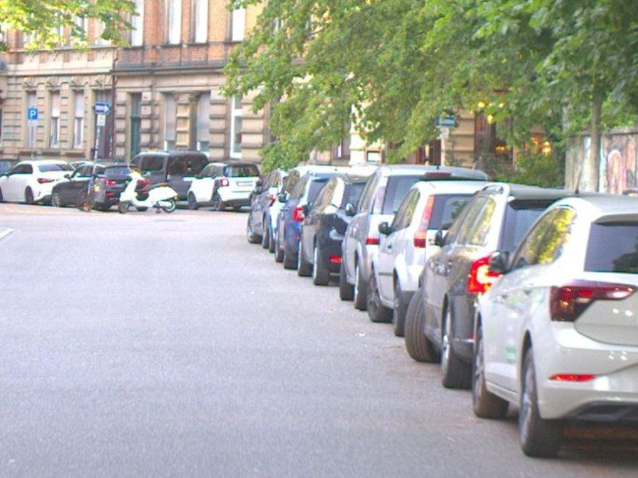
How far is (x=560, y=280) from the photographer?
16281 millimetres

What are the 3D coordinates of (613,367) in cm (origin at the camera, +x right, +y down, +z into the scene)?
(155, 67, 1543)

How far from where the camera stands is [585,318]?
15565 millimetres

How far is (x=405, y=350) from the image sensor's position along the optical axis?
23.3 m

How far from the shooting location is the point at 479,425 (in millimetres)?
17297

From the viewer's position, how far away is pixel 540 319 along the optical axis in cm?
1634

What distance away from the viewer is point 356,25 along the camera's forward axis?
1923 inches

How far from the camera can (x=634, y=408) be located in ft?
50.6

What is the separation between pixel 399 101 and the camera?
50.3m

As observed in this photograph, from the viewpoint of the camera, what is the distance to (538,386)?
16.1 m
